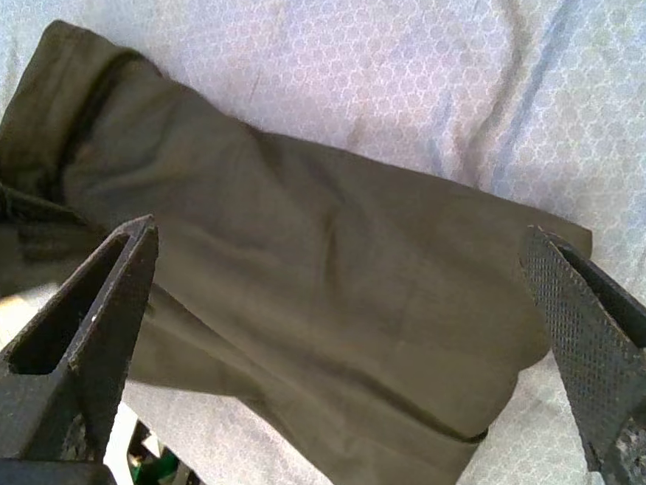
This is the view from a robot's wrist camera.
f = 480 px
depth margin pixel (22,199) over pixel (335,162): 4 cm
which nearer pixel (243,35) or pixel (397,403): pixel (397,403)
camera depth of pixel (341,199): 24 cm
distance pixel (243,35) to pixel (22,199): 17 cm
depth reading for pixel (497,75): 22 cm
spatial distance pixel (335,162) to pixel (341,199): 2 cm
measured depth of pixel (357,336): 22 cm
